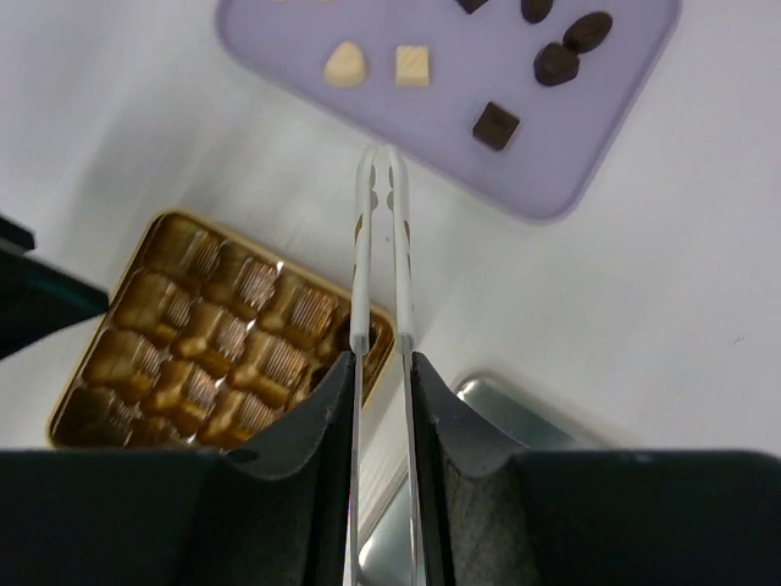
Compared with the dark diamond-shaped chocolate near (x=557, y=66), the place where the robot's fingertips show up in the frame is lower.
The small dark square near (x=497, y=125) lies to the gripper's right.
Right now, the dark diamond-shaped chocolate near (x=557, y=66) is 30.6 cm from the gripper tips.
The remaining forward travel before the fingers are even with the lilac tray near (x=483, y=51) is 29.7 cm.
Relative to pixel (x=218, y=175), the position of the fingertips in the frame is lower.
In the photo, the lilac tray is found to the right of the gripper.
